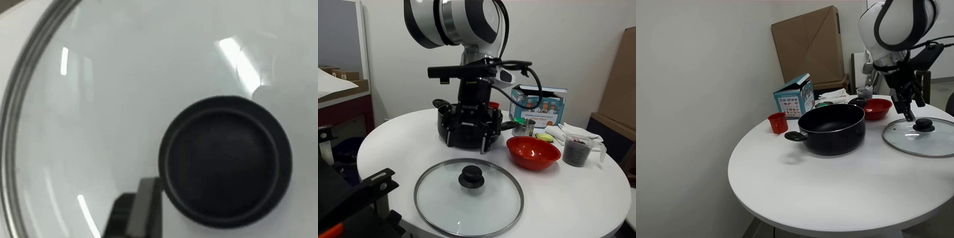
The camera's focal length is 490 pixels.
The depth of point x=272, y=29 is 245 mm.
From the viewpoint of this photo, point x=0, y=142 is 268 mm away.
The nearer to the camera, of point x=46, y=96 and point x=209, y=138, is point x=209, y=138.
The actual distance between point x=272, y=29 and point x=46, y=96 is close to 126 mm.
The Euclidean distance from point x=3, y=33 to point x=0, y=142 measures 63 mm.
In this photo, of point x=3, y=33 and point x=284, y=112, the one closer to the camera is point x=284, y=112.
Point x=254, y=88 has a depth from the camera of 245 mm.
